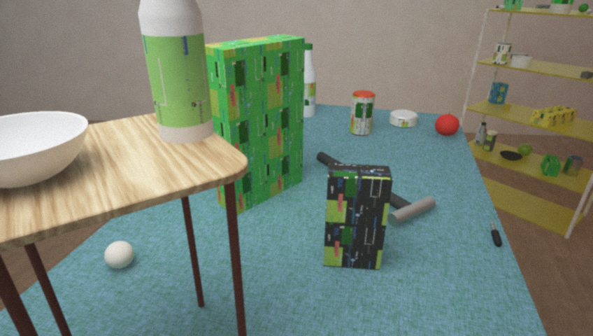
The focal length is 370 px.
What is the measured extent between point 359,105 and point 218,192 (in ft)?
1.664

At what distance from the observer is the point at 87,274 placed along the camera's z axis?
576 mm

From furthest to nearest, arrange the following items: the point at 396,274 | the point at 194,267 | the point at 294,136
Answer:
the point at 294,136 → the point at 396,274 → the point at 194,267

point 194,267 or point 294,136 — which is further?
point 294,136

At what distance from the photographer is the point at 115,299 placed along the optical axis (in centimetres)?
53.1

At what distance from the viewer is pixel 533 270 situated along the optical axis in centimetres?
175.6

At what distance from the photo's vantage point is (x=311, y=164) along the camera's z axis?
917mm

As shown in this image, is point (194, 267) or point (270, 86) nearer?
point (194, 267)

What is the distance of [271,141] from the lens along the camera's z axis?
72.3 cm

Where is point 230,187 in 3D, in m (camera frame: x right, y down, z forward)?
(-0.053, 0.016, 0.296)

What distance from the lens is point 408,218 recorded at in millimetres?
692

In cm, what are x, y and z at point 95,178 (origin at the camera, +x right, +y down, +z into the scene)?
(-14.7, 0.7, 26.9)

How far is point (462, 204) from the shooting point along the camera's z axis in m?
0.764

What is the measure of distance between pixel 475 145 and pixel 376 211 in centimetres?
212.3

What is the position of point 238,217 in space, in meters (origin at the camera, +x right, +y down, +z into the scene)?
(-0.113, 0.096, 0.715)

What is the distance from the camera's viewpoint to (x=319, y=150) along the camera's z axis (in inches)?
39.04

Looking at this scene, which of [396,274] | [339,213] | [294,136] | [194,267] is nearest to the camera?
[194,267]

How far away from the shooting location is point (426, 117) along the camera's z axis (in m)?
1.238

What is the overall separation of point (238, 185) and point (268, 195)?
94 millimetres

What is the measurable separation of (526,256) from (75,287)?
199.2 cm

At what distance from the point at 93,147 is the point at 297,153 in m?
0.510

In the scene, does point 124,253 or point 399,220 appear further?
point 399,220

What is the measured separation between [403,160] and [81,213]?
825 millimetres
